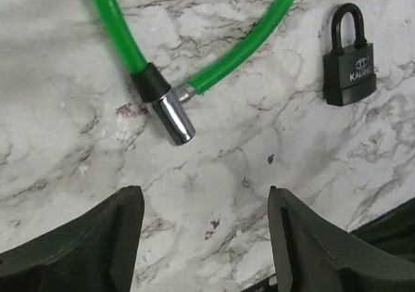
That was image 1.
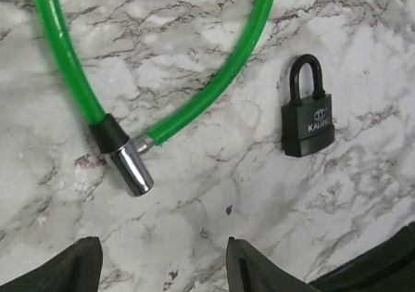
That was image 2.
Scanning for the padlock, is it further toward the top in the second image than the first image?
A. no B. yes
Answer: A
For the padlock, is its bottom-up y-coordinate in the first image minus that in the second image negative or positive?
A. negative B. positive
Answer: B
